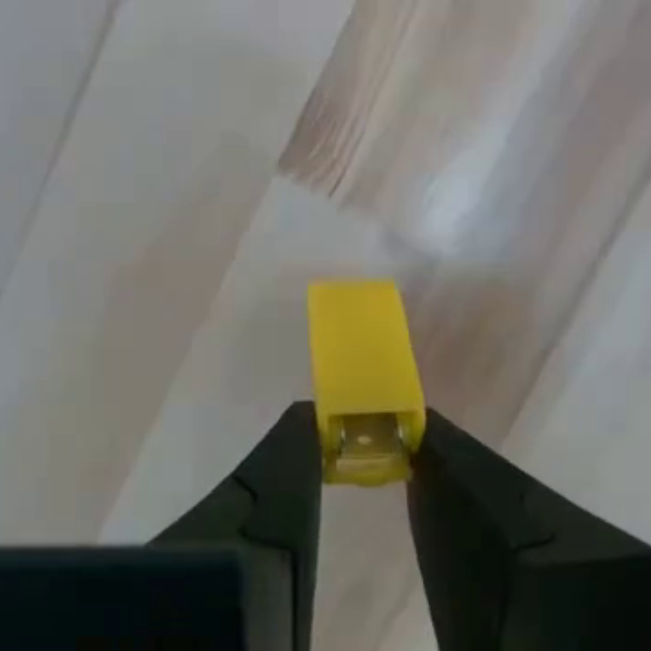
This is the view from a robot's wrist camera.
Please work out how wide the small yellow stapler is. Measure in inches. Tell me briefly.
That'd be about 0.7 inches.
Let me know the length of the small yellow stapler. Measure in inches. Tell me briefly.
Looks like 1.5 inches.
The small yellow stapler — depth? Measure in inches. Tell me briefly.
The small yellow stapler sits about 3.9 inches away.
